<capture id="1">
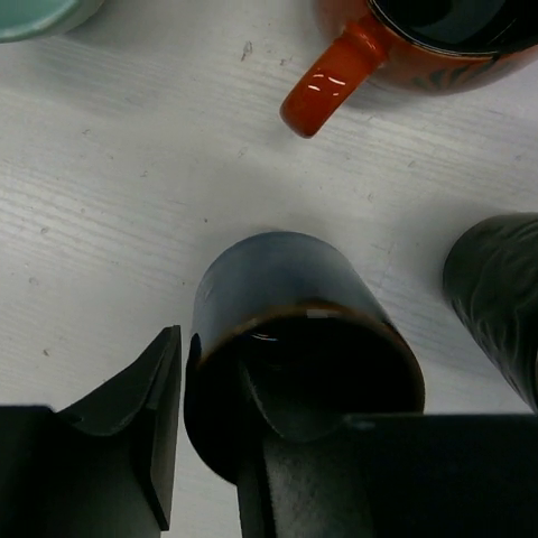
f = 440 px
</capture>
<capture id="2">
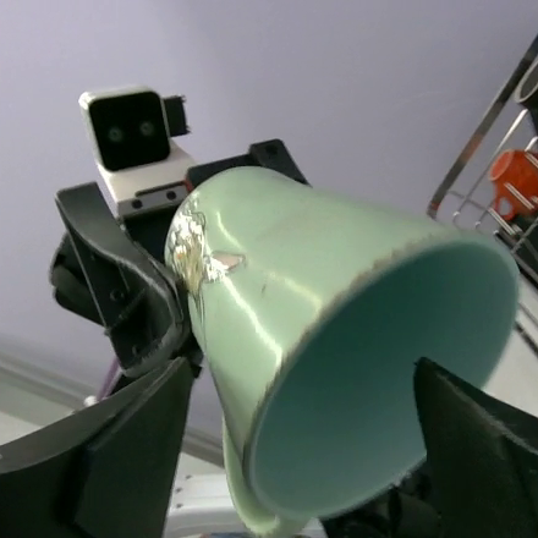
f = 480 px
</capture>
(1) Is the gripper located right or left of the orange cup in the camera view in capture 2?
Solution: left
